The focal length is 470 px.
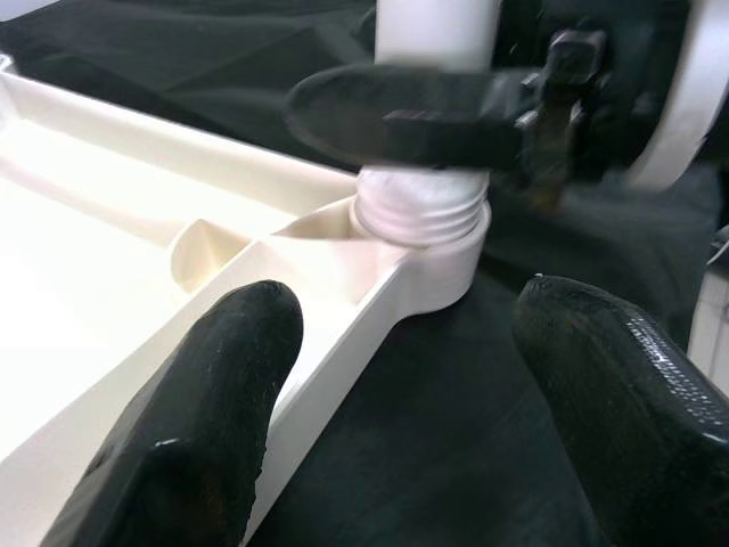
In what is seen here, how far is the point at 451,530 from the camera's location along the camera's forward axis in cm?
12.3

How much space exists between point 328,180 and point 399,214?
4.3cm

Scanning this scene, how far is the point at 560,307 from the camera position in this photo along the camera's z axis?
0.263 feet

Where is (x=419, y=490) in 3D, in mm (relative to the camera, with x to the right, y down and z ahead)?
(14, 62, 131)

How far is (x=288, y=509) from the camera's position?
12.8 centimetres

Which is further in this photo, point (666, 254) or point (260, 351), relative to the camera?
point (666, 254)

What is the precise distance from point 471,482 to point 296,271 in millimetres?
84

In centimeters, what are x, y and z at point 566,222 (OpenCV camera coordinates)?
(9.3, -2.3, 21.7)

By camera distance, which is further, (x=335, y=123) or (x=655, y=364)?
(x=335, y=123)

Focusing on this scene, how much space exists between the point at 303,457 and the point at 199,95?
24.3 centimetres

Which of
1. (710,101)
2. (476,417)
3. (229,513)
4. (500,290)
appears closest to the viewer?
(229,513)

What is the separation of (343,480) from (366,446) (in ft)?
0.041

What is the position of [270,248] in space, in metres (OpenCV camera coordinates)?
(-0.032, -0.008, 0.151)

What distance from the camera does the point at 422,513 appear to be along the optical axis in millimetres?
127

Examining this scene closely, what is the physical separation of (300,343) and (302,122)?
58 millimetres

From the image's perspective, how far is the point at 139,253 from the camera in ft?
0.596

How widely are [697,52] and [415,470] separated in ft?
0.402

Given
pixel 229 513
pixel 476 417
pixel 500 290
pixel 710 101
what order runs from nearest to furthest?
pixel 229 513, pixel 710 101, pixel 476 417, pixel 500 290

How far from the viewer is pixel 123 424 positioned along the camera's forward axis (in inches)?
2.34

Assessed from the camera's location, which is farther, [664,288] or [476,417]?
[664,288]

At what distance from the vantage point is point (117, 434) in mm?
59

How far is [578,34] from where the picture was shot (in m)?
0.099

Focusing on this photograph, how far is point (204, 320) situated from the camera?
82mm
